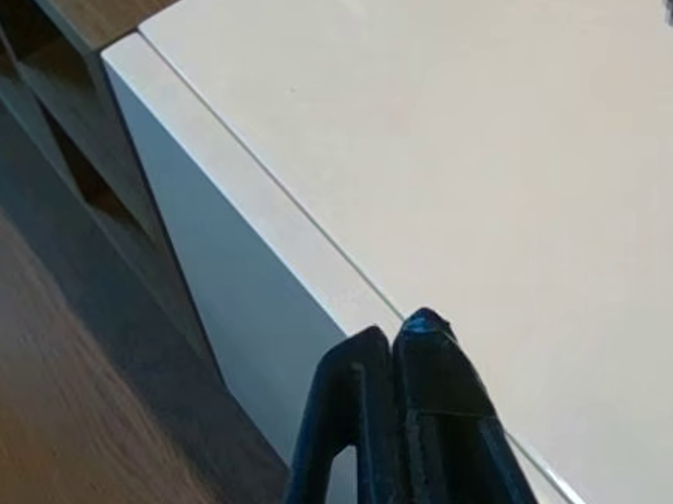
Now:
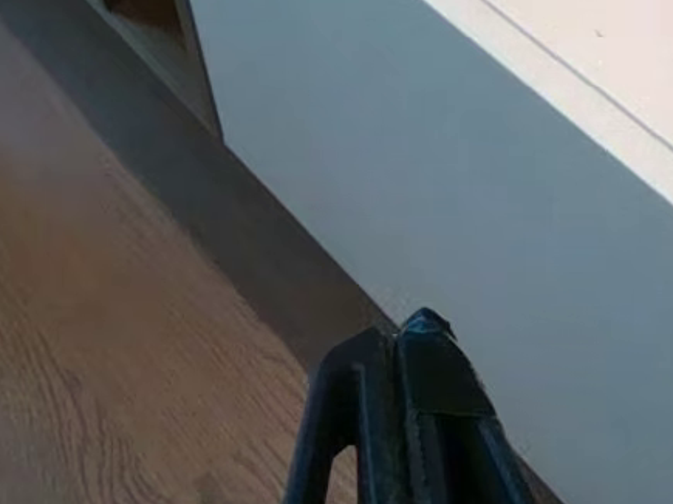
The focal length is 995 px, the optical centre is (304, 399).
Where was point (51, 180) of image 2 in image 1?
[27, 377]
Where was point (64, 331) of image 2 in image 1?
out of view
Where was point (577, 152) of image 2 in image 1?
out of view
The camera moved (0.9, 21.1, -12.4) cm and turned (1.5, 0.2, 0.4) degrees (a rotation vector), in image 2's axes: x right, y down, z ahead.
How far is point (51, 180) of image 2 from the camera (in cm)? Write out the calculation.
Same point in image 1: (27, 377)
Lens distortion: small
Without the rotation = (27, 377) rotated by (-1.5, -0.2, -0.4) degrees = (23, 405)
Parallax in y = 405 - 180 = 225 px
Pixels from centre = 405 - 399 = 6 px
Depth = (focal length * move down - pixels from centre * move ahead) / parallax = (995 * 21.1 - 6 * (-12.4)) / 225 = (20994.5 - (-74.4)) / 225 = 21068.9 / 225 = 93.6 cm
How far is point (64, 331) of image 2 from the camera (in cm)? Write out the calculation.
Same point in image 1: out of view, so can't triangulate
Estimated depth ≈ 85.1 cm
